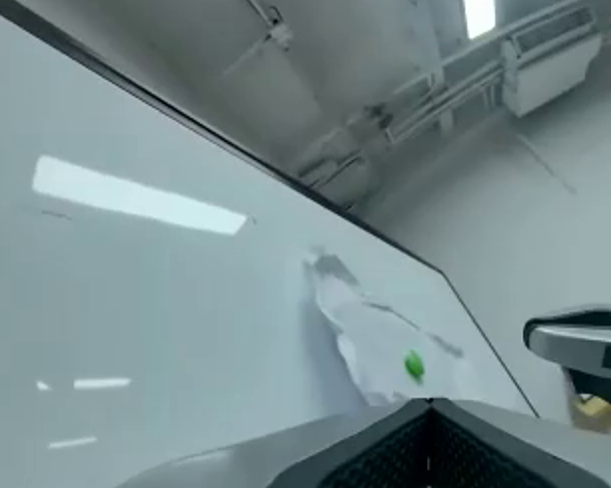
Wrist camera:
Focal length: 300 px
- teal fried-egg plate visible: no
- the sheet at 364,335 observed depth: 25.4 cm
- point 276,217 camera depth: 28.5 cm
